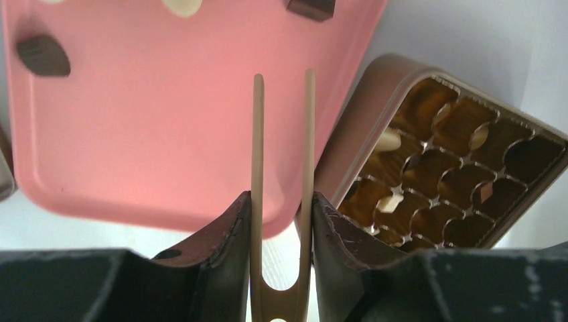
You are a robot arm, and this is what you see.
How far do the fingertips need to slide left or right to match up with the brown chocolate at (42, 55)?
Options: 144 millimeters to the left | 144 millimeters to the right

144 millimeters to the left

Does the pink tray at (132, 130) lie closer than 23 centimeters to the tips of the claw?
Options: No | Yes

Yes

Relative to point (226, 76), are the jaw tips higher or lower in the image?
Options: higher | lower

lower

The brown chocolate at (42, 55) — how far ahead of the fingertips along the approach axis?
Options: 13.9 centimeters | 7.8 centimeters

7.8 centimeters

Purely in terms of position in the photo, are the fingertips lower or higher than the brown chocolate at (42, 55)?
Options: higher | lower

lower

